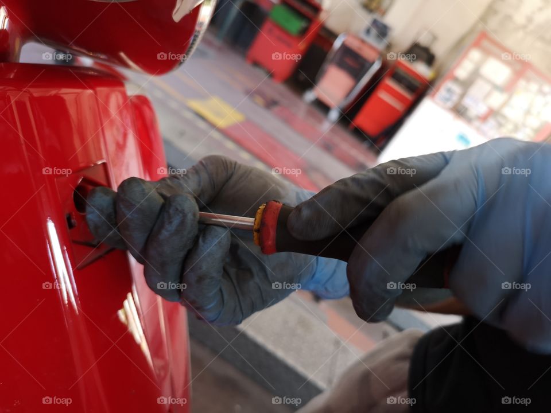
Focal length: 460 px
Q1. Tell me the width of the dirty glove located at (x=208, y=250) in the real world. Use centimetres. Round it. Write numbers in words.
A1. ten centimetres

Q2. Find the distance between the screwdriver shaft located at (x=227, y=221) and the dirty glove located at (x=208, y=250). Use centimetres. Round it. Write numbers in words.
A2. two centimetres

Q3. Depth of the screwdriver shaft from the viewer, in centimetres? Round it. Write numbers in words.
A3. twenty-nine centimetres

